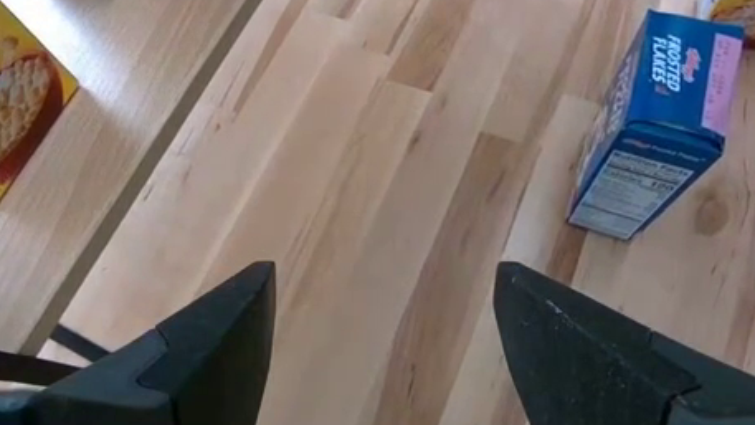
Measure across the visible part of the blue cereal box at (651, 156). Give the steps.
True size ≈ 12.5 cm
Edges: (632, 235), (686, 16)
Size in pixels = √((686 - 632)² + (235 - 16)²) = 226 px
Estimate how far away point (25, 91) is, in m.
0.23
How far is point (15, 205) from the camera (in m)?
0.24
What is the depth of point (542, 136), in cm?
37.5
